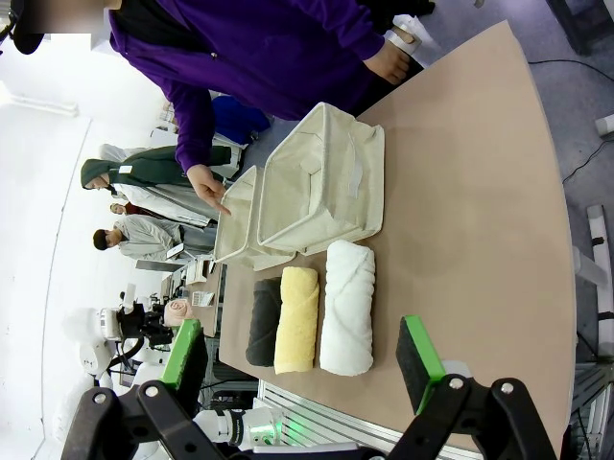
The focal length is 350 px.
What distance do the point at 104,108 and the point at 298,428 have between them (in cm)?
539.5

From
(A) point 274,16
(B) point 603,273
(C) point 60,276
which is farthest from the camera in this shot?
(C) point 60,276

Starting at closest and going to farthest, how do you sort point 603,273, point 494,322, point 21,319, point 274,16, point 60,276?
point 494,322
point 274,16
point 603,273
point 21,319
point 60,276

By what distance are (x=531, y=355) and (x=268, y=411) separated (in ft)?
3.20

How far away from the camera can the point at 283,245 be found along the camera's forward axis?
0.73m

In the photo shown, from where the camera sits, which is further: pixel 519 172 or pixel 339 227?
pixel 339 227

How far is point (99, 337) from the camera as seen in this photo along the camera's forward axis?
0.73 metres

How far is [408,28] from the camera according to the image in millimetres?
1963

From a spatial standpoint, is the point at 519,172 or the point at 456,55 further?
the point at 456,55

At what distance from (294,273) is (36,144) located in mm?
5966

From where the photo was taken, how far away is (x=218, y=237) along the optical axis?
103.1 cm

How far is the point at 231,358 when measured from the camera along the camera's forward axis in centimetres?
109.9

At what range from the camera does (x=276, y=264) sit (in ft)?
3.05

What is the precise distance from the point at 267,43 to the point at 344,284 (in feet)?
1.58

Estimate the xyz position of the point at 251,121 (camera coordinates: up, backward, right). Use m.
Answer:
(1.388, -3.983, -0.673)

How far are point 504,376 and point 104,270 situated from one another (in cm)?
554.0

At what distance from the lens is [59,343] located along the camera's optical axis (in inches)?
150.15

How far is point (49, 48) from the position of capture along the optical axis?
130.94 inches

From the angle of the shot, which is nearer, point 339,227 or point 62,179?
point 339,227

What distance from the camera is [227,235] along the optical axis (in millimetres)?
1039

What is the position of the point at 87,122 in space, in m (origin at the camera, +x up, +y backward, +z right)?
(1.953, -4.864, -3.745)

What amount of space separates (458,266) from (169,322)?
2.357ft

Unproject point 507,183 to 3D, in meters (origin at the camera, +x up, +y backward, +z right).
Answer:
(0.068, -0.387, 0.253)
